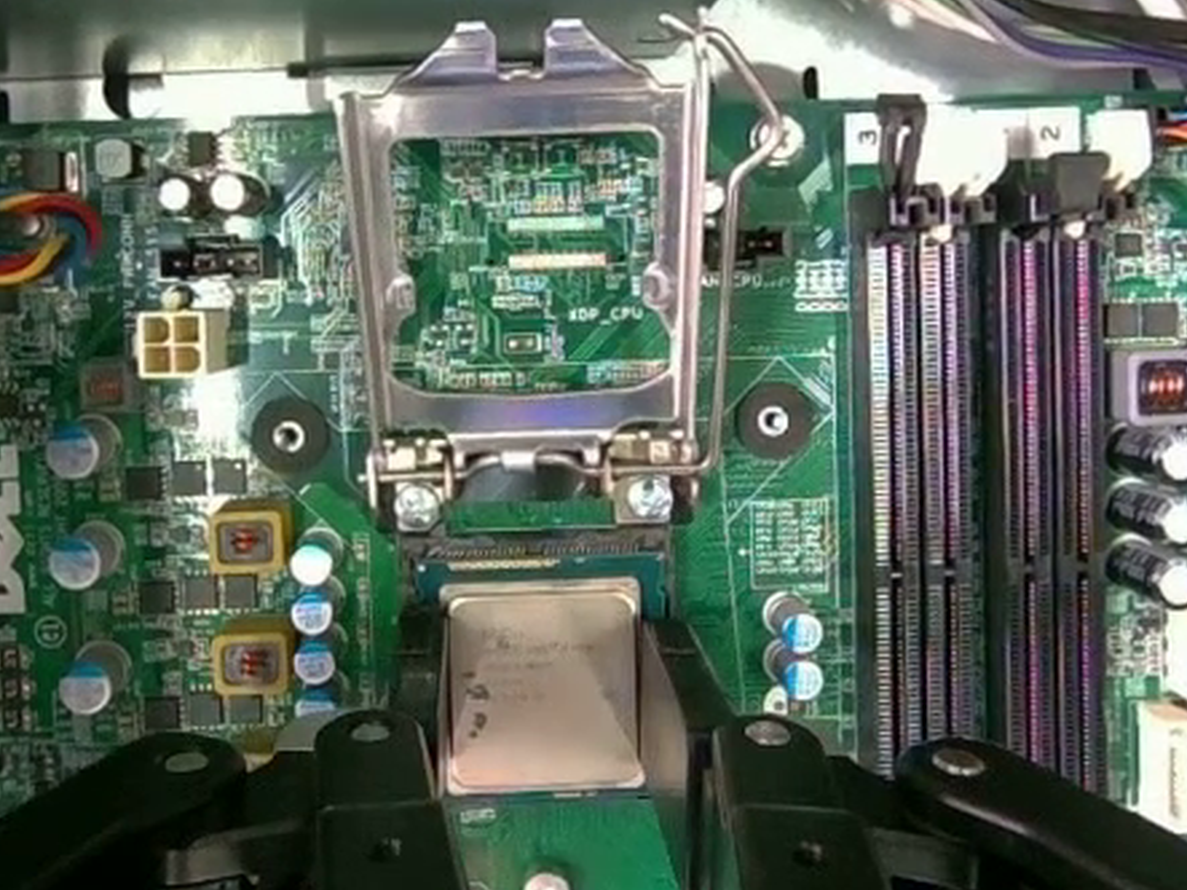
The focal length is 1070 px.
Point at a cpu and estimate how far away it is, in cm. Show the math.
Pixel: (542, 679)
Endpoints: (540, 584), (544, 790)
Size in the image = √((544 − 540)² + (790 − 584)²) = 206 px
Real size ≈ 3.2 cm
Distance from the camera = focal length × real size ÷ size in the image = 1070 × 3.2 ÷ 206 = 16.6 cm
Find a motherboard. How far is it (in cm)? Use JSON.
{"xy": [4, 462], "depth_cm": 16.5}
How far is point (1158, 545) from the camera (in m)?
0.160
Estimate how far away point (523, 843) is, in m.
0.168
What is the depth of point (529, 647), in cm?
15.9
